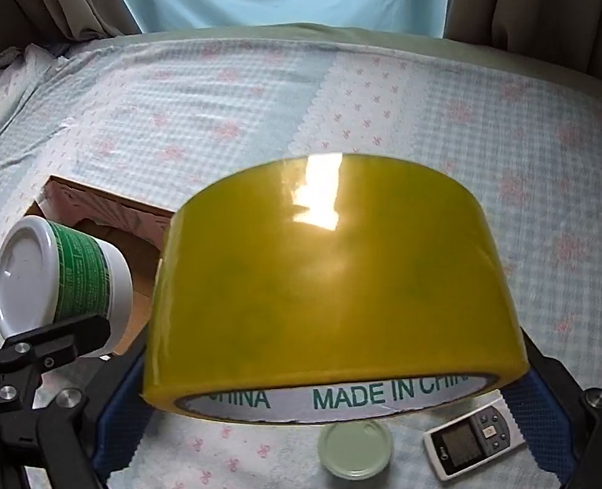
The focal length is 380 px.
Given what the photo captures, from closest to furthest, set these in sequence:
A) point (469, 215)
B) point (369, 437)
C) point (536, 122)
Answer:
point (469, 215) → point (369, 437) → point (536, 122)

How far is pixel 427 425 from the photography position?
1.048 feet

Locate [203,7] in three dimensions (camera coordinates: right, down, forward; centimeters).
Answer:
(-32.9, -75.1, 102.1)

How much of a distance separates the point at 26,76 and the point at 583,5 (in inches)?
55.73

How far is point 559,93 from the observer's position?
0.485 m

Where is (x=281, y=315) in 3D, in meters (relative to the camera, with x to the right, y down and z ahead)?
(-0.004, 0.013, 0.067)

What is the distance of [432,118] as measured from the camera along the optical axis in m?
0.509

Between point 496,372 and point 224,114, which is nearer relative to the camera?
point 496,372

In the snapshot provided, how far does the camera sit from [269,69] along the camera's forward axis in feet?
2.103

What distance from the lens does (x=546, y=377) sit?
77 millimetres

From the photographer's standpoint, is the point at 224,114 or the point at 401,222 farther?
the point at 224,114

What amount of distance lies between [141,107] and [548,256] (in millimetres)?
727

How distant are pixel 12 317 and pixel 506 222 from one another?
48.1 cm

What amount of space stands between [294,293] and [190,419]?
14.37 inches

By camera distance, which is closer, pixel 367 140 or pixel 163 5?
pixel 367 140

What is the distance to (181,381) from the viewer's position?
0.072 m

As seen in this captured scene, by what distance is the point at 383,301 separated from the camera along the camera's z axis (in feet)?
0.219

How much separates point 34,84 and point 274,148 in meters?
0.884

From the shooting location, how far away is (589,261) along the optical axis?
1.156 feet

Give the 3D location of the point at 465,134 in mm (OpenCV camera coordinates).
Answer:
(231, -153, 482)

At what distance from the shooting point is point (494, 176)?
0.438m

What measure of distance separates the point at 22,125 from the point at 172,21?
63.3cm

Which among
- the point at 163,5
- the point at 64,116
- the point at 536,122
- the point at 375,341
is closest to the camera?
the point at 375,341
